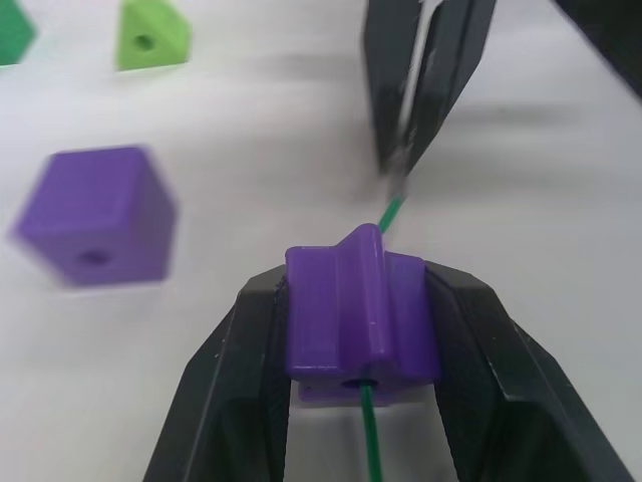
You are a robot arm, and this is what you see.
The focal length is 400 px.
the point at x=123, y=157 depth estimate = 11.1 cm
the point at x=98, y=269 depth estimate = 11.6 cm
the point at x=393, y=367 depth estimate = 7.2 cm
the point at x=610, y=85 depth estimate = 16.2 cm
